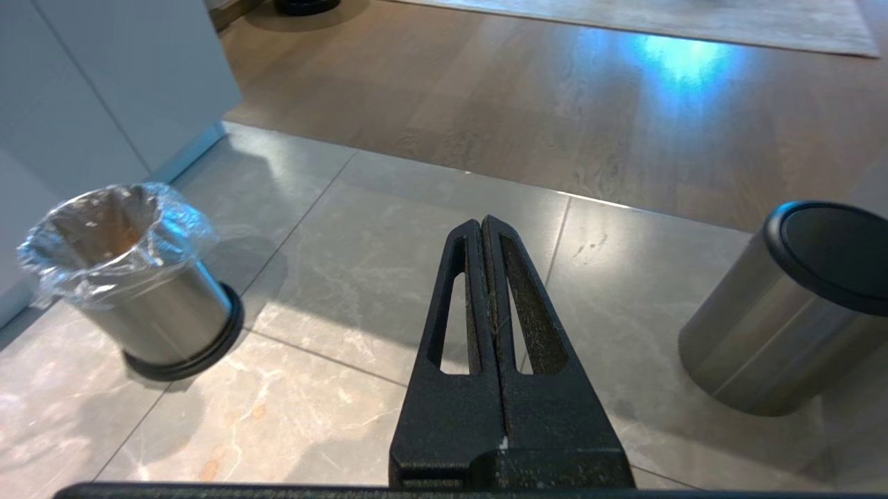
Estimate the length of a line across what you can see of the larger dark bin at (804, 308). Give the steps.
Physical span ≈ 35.8 cm
Opposite edges: (730, 406), (877, 214)
Span in the image = sqrt((877 - 730)^2 + (406 - 214)^2) = 242 px
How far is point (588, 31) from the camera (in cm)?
158.0
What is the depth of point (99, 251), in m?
0.748
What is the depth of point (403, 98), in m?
1.349
